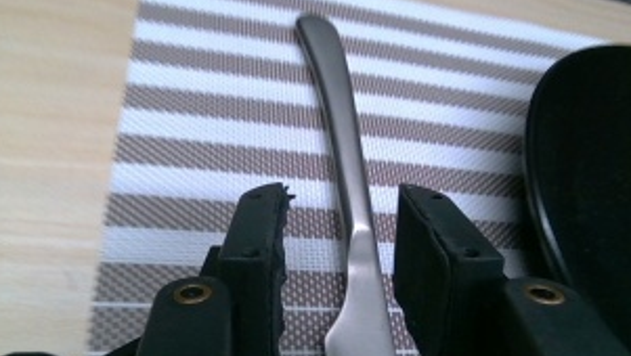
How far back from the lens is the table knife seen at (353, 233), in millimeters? About 150 mm.
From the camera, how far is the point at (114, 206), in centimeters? About 13.4 cm.
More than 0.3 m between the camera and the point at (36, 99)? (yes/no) No.
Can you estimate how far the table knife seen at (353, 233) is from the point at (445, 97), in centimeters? About 8.8 cm.
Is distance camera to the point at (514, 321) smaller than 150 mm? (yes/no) Yes.
